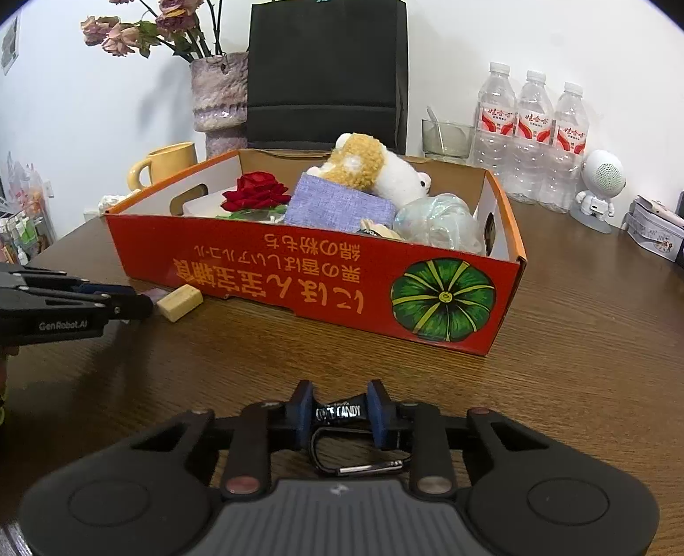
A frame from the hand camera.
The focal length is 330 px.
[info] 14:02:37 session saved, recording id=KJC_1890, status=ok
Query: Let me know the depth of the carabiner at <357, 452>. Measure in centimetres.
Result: ~14.1 cm
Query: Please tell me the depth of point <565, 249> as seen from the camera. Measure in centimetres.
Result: ~34.1 cm
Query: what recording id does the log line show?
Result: recording id KJC_1890
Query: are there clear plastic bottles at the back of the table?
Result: yes, there are clear plastic bottles at the back.
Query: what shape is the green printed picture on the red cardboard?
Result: the green picture is round.
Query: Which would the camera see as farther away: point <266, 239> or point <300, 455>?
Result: point <266, 239>
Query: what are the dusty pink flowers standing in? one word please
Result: vase
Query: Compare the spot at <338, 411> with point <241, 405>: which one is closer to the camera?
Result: the spot at <338, 411>
